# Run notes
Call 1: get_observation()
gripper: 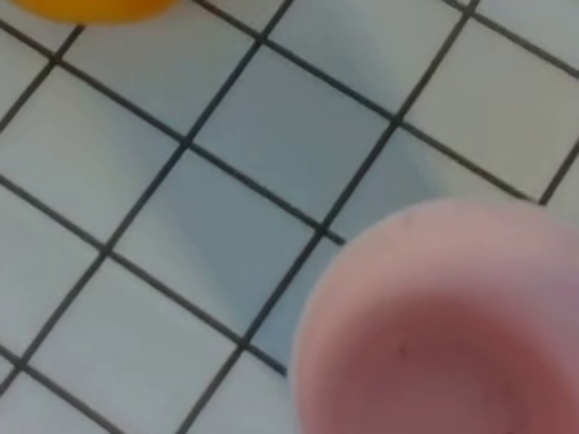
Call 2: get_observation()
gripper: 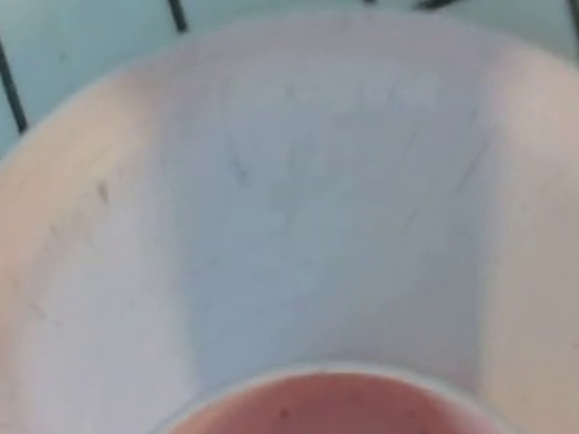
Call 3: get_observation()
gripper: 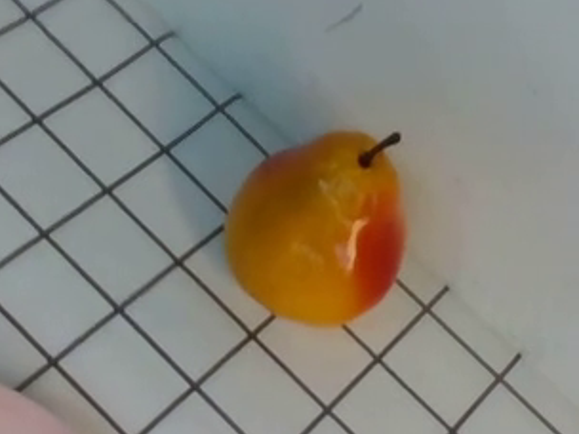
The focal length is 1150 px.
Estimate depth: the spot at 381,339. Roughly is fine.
The depth is 0.57 m.
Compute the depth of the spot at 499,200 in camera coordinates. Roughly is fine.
Somewhere near 0.54 m.
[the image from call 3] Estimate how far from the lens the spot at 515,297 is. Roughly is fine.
Its depth is about 0.57 m.
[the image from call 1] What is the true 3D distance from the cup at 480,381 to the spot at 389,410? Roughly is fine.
That's roughly 0.03 m.
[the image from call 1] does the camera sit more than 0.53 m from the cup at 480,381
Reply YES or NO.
NO
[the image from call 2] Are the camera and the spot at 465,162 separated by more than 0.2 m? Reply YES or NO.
YES
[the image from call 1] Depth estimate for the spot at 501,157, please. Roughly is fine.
About 0.37 m.
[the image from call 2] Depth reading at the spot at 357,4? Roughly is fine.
That's 0.29 m.
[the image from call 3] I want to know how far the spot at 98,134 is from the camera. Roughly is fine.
0.57 m, roughly.
